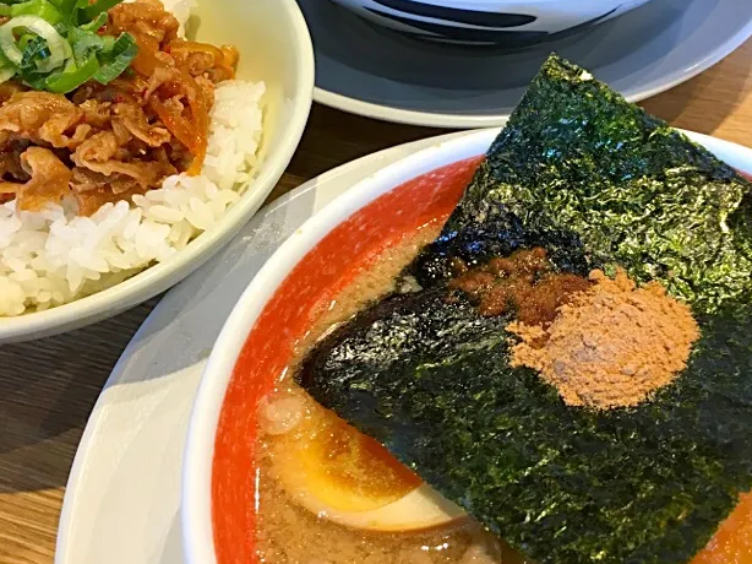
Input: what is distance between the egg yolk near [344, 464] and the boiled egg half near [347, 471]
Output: Approx. 0.2 cm
